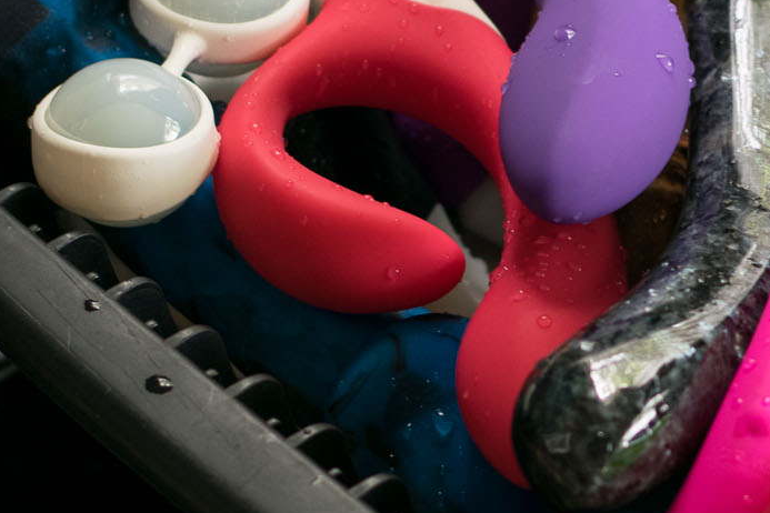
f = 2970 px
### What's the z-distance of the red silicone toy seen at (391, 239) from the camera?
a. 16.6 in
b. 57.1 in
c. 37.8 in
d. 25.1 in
d. 25.1 in

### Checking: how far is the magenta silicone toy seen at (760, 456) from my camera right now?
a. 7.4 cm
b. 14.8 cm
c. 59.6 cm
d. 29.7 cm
c. 59.6 cm

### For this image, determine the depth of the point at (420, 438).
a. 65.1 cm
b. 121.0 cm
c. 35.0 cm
a. 65.1 cm

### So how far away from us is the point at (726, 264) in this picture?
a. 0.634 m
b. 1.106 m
a. 0.634 m

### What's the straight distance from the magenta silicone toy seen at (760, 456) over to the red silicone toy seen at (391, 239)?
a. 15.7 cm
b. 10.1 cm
b. 10.1 cm

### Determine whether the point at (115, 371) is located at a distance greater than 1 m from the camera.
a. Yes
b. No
b. No

